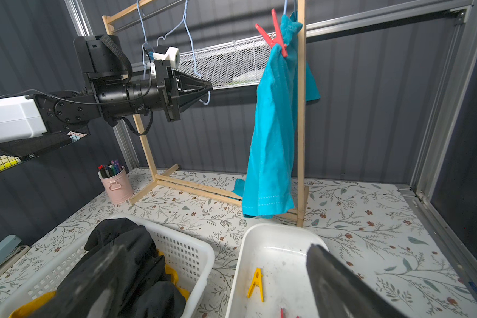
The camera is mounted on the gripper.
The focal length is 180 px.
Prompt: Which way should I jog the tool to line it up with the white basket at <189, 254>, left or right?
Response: Left

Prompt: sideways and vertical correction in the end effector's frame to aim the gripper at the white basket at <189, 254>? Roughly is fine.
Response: Left by 7 centimeters, then down by 28 centimeters

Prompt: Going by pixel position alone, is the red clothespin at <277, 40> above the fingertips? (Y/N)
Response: Y

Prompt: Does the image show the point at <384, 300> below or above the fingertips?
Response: Below

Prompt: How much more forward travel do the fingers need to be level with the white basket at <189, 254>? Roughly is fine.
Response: 20 centimeters

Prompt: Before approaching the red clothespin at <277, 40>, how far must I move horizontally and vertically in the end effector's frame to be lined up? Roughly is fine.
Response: Right by 7 centimeters, then up by 10 centimeters

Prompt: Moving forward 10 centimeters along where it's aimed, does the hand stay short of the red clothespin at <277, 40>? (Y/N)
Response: Y

